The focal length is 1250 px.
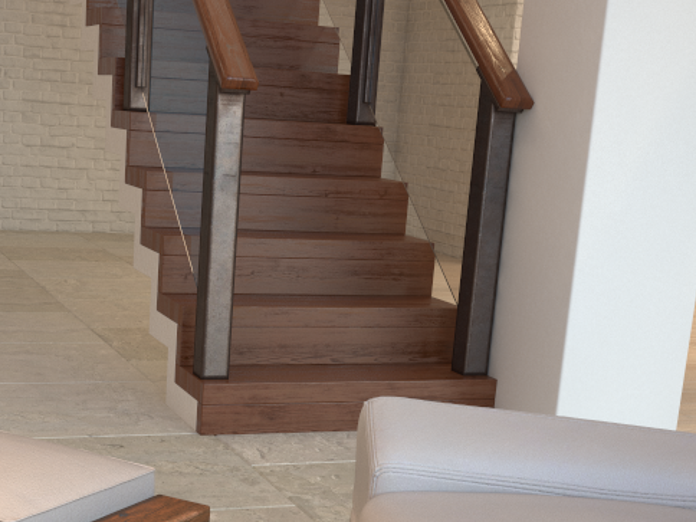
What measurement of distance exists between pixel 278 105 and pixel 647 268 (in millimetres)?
1755

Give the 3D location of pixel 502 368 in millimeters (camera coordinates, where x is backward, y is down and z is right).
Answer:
(-4068, 350, 496)

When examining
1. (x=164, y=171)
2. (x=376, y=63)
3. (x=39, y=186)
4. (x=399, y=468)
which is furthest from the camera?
(x=39, y=186)

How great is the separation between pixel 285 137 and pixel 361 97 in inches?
14.7

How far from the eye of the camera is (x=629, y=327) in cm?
384

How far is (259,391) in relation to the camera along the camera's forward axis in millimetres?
3759

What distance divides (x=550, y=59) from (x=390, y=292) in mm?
1005

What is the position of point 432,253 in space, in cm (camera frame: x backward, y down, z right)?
(-450, -2, 29)

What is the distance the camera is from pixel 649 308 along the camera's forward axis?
3858mm

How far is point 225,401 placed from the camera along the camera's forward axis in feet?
12.2

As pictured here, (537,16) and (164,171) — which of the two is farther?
(164,171)

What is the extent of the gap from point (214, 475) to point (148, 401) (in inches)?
32.6

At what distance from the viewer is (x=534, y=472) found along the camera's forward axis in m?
1.94

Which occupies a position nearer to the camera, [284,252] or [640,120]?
[640,120]

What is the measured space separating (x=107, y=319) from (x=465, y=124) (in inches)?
81.4

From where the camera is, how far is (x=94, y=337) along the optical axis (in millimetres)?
5108

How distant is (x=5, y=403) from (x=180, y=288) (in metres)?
0.69

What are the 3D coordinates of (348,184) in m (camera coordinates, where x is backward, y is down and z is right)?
(-4.61, -0.27, 0.00)

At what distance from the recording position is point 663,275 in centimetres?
386

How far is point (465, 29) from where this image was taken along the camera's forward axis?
415 centimetres

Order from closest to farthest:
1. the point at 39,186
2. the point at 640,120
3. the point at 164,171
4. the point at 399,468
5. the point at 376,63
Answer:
the point at 399,468 → the point at 640,120 → the point at 164,171 → the point at 376,63 → the point at 39,186

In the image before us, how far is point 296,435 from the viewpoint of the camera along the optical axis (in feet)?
12.5

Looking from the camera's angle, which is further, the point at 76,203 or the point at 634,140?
the point at 76,203
